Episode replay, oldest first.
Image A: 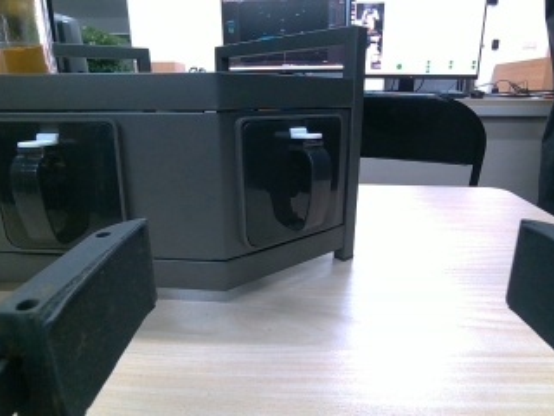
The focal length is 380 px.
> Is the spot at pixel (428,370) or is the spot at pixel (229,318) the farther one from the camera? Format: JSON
{"result": "spot at pixel (229,318)"}
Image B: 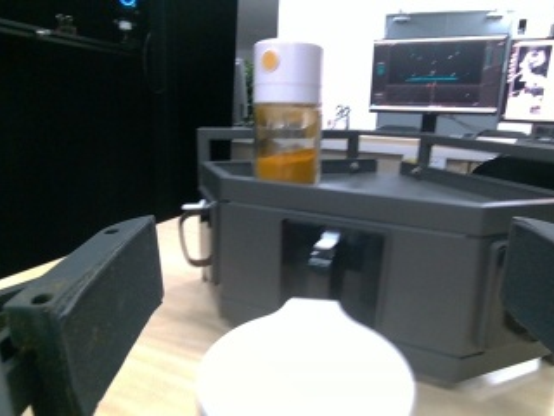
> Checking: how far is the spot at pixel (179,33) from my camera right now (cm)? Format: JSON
{"result_cm": 158.0}
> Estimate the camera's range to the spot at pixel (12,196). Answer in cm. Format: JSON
{"result_cm": 126.2}
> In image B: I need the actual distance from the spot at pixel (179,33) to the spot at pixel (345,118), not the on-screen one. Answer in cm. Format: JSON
{"result_cm": 86.7}
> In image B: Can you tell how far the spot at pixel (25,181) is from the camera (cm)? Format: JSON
{"result_cm": 129.1}
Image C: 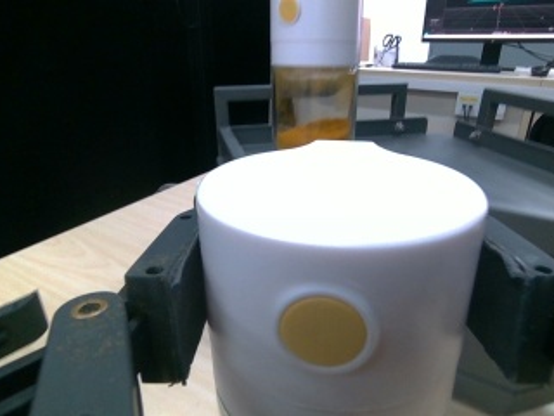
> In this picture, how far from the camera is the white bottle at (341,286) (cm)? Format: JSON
{"result_cm": 6.1}
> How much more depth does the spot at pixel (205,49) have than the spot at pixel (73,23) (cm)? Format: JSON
{"result_cm": 29.8}
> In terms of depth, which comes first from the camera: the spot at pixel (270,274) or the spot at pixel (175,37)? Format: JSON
{"result": "spot at pixel (270,274)"}
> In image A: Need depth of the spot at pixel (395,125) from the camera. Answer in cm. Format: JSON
{"result_cm": 95.1}
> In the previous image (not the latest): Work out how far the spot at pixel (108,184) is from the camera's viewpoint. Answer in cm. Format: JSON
{"result_cm": 157.0}
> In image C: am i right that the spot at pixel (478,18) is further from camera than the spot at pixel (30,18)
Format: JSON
{"result": true}
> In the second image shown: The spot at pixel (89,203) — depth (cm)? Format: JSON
{"result_cm": 151.0}
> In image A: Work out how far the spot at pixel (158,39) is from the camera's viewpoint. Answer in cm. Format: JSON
{"result_cm": 381.8}
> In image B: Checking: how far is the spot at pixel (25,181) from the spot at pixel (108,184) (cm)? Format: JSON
{"result_cm": 31.7}
